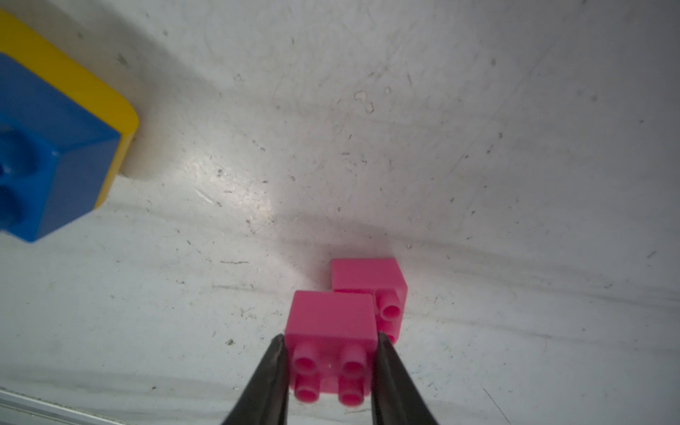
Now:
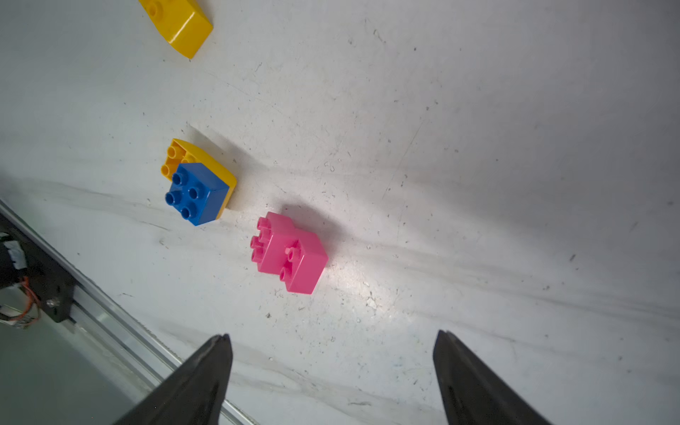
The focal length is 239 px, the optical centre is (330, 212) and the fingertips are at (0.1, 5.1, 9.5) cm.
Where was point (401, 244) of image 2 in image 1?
[460, 241]
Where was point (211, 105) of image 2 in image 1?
out of view
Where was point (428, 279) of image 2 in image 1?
[480, 284]
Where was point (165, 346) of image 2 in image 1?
[34, 397]
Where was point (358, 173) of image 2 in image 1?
[419, 122]
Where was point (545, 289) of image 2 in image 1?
[606, 288]
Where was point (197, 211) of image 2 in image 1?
[23, 206]
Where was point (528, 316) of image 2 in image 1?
[575, 313]
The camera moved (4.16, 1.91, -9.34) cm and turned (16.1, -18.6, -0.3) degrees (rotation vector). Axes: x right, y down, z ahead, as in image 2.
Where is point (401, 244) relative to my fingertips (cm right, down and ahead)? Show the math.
In image 1: (460, 241)
Lens distortion: small
With the camera's turn undone = (460, 241) rotated by (-16.1, 18.6, 0.3) degrees = (609, 337)
Shift in x = 609 - 401 = 208 px
Pixels from centre = 609 - 330 = 279 px
Depth = (focal length · move right - pixels from centre · move ahead) / shift = (239 · 4.16 - 279 · (-9.34)) / 208 = (994.24 - (-2605.86)) / 208 = 3600.1 / 208 = 17.3 cm
Right of the camera = (x - centre x) · depth / focal length = (401 - 330) · 17.3 / 239 = 5.1 cm
Down from the camera = (y - centre y) · depth / focal length = (244 - 212) · 17.3 / 239 = 2.3 cm
Offset = (right, down, depth) - fingertips = (5.1, 2.3, 17.3) - (0.1, 5.1, 9.5) = (5.0, -2.8, 7.8) cm
Is that point where the fingertips would close? no
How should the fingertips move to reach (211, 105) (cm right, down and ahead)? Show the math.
In image 1: out of view, so can't triangulate
Estimated depth ≈ 19.9 cm
Right of the camera ≈ -9.9 cm
Down from the camera ≈ -8.3 cm
Offset = (right, down, depth) - fingertips = (-9.9, -8.3, 19.9) - (0.1, 5.1, 9.5) = (-10.0, -13.4, 10.4) cm
Is that point where the fingertips would close? no
